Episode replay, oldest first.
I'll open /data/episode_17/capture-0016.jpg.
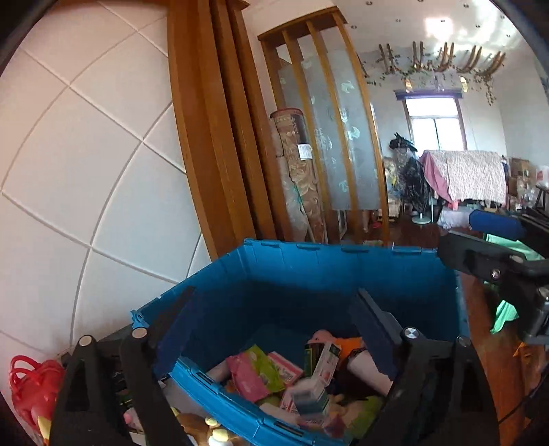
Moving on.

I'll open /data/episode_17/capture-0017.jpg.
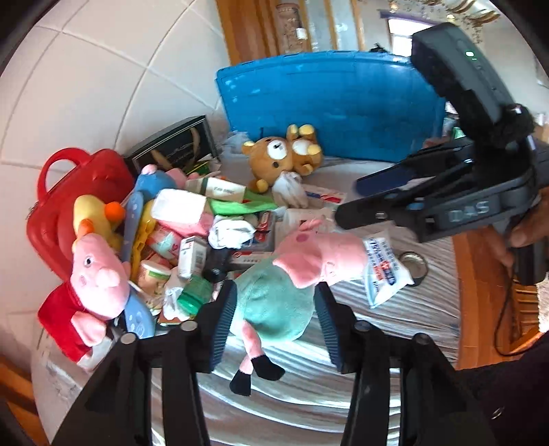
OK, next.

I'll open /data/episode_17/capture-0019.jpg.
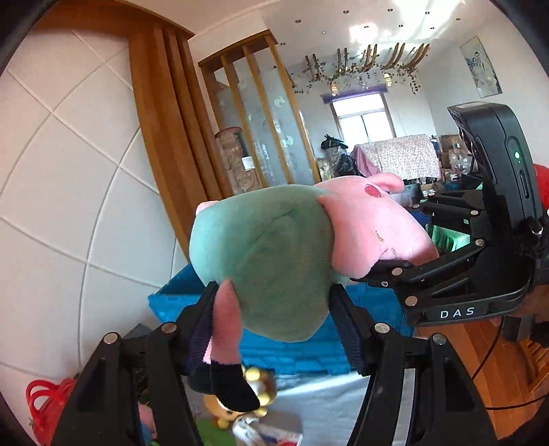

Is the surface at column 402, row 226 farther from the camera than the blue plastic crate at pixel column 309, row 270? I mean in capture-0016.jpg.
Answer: yep
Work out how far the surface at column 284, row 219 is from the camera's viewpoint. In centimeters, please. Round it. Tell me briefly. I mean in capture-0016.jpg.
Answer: 110 centimeters from the camera.
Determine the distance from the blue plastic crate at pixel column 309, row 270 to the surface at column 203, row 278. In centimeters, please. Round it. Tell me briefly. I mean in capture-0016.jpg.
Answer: Straight line: 27 centimeters.
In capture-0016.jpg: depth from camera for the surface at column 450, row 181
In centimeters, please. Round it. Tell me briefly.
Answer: It's about 222 centimeters away.
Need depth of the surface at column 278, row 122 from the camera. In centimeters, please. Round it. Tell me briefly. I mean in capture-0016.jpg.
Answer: Somewhere near 112 centimeters.
